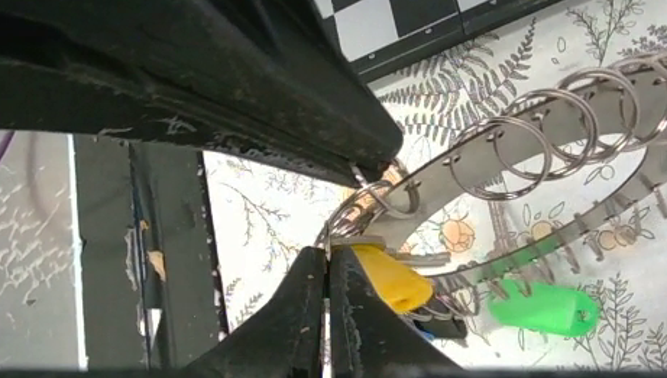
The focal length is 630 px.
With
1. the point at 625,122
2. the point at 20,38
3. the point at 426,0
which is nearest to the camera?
the point at 20,38

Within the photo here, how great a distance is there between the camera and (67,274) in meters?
0.47

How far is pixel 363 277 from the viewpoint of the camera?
0.12 m

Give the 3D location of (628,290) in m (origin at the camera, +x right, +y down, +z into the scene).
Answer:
(0.134, 0.046, 0.283)

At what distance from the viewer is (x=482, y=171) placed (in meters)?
0.16

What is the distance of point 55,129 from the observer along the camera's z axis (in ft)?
0.35

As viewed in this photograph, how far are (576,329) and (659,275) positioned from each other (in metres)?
0.04

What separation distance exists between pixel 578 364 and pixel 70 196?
38.5 cm

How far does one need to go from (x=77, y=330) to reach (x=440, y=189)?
37.4cm

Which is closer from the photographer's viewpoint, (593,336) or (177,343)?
(593,336)

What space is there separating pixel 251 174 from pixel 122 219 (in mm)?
113

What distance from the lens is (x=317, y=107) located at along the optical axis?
122 mm

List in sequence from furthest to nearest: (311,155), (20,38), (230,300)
(230,300) > (311,155) > (20,38)

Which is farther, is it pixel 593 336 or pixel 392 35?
pixel 392 35

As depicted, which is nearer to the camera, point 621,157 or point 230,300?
point 621,157

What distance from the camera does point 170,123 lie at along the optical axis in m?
0.11

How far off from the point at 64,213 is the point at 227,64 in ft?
1.41

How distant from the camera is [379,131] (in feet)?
0.46

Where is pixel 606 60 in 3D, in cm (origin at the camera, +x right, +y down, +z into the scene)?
(13.7, -6.5, 31.2)

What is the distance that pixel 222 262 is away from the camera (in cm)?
40.1

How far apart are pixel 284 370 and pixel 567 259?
0.801 ft

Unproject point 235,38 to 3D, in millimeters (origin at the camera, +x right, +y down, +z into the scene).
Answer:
(-17, -25, 106)

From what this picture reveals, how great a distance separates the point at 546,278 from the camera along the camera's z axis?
296 mm
